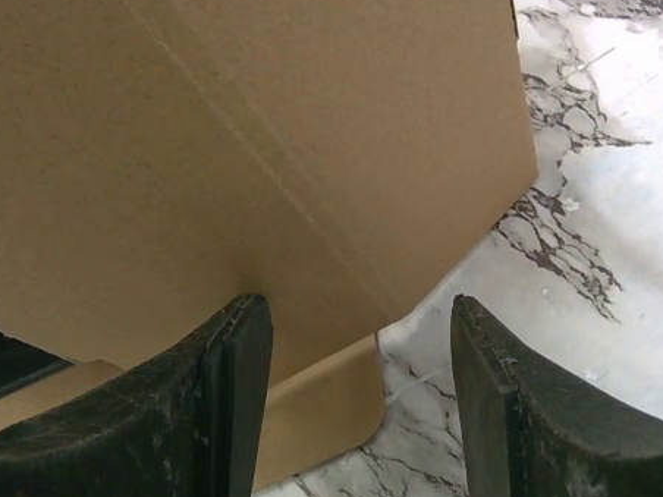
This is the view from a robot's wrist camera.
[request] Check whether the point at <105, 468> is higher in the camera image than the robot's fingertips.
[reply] No.
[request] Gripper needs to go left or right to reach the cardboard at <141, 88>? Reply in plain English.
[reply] Left, that's it.
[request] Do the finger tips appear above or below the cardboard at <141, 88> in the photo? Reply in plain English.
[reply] In the photo, the finger tips are below the cardboard at <141, 88>.
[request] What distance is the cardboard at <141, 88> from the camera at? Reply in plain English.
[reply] Depth: 10.0 centimetres.
